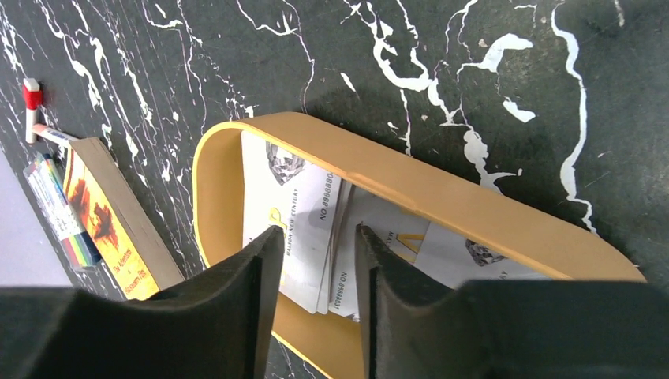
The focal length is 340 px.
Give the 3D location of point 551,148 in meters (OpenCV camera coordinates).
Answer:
(0.073, -0.015, 0.115)

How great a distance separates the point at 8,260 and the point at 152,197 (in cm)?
46.6

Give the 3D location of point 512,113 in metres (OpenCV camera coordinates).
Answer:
(0.061, -0.028, 0.118)

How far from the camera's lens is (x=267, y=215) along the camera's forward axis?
0.165m

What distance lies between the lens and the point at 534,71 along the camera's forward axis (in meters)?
0.110

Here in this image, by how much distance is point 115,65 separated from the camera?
25.8 cm

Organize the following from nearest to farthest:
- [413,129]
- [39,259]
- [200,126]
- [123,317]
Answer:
[123,317] < [413,129] < [200,126] < [39,259]

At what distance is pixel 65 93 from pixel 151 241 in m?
0.173

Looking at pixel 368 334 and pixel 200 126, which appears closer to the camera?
pixel 368 334

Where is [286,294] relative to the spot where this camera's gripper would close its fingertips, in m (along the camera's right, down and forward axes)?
(-0.017, 0.035, 0.030)

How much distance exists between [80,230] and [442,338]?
47.9cm

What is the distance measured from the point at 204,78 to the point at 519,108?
171mm

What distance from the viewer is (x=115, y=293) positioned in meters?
0.447

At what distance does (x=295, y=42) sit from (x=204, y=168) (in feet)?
0.239

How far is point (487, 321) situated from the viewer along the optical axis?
0.105ft

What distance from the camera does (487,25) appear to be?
114mm

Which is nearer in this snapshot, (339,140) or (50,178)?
(339,140)

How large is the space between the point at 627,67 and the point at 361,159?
0.082 meters

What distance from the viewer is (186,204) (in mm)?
265

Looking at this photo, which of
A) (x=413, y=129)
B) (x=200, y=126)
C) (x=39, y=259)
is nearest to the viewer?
(x=413, y=129)

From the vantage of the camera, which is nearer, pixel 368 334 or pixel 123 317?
pixel 123 317

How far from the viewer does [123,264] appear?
332 millimetres

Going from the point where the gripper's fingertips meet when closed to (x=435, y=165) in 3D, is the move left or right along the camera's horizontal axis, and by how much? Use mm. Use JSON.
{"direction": "right", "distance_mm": 49}

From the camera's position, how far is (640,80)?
0.317 feet

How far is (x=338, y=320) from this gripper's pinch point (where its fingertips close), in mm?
58

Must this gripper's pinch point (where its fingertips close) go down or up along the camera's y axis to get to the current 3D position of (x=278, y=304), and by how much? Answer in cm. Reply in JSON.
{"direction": "down", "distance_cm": 4.0}

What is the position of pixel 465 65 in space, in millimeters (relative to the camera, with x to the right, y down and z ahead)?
(47, -45, 121)
